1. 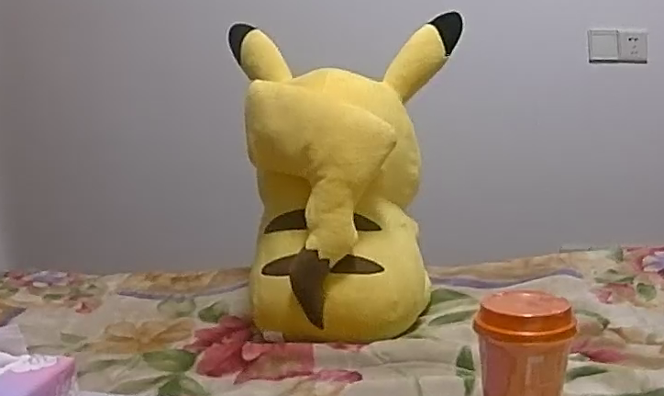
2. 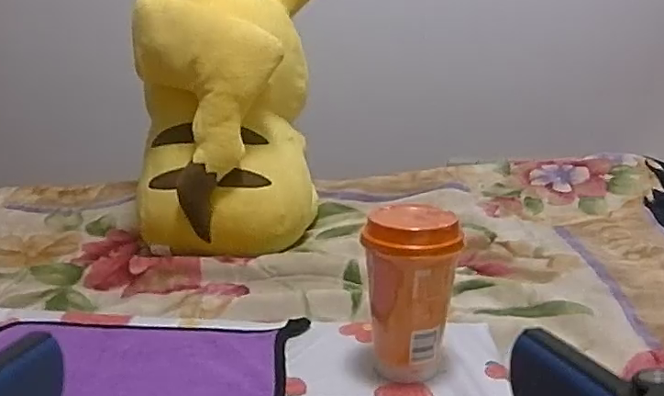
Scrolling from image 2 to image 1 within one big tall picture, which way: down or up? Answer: up
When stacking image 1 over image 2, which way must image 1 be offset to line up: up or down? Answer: up
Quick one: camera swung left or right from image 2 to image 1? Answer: left
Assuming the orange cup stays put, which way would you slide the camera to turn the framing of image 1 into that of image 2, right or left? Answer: right
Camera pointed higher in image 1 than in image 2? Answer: yes
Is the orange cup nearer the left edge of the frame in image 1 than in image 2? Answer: no
